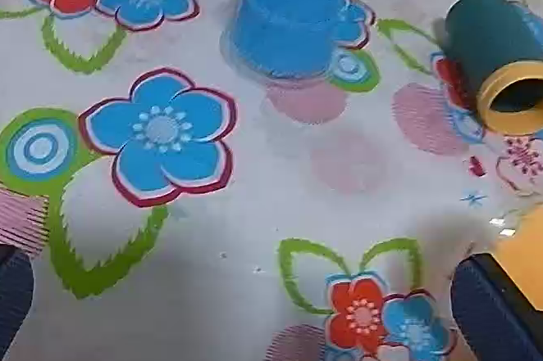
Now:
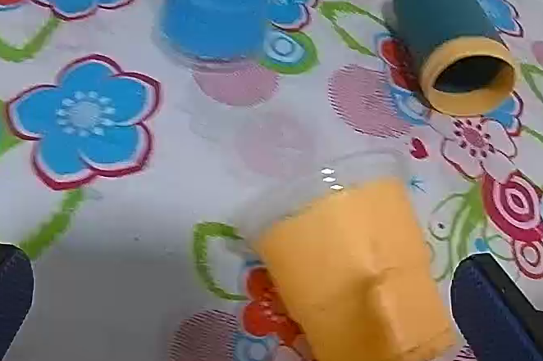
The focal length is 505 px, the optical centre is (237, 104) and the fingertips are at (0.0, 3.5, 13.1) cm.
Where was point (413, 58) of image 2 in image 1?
[468, 78]
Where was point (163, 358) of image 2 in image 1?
out of view
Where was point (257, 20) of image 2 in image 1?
[328, 38]
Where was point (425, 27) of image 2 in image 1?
[479, 48]
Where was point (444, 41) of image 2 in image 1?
[503, 65]
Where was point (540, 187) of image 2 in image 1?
out of view
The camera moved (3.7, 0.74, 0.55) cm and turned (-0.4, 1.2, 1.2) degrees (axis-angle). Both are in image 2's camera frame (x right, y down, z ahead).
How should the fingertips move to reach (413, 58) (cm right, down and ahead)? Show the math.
Same point in image 1: (468, 78)
Lens distortion: too large to triangulate
Depth by eye ≈ 33.0 cm
Right of the camera ≈ 12.0 cm
Down from the camera ≈ -3.1 cm
From the fingertips = (right, down, depth) − fingertips = (12.0, -3.1, 33.0) − (0.0, 3.5, 13.1) = (12.0, -6.6, 19.9) cm
Between the fingers? no
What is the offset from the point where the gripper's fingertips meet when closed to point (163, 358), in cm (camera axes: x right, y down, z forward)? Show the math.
Same point in image 1: out of view, so can't triangulate
Depth by eye ≈ 18.6 cm
Right of the camera ≈ -3.0 cm
Down from the camera ≈ 10.4 cm
From the fingertips = (right, down, depth) − fingertips = (-3.0, 10.4, 18.6) − (0.0, 3.5, 13.1) = (-3.0, 6.9, 5.5) cm
Between the fingers? no
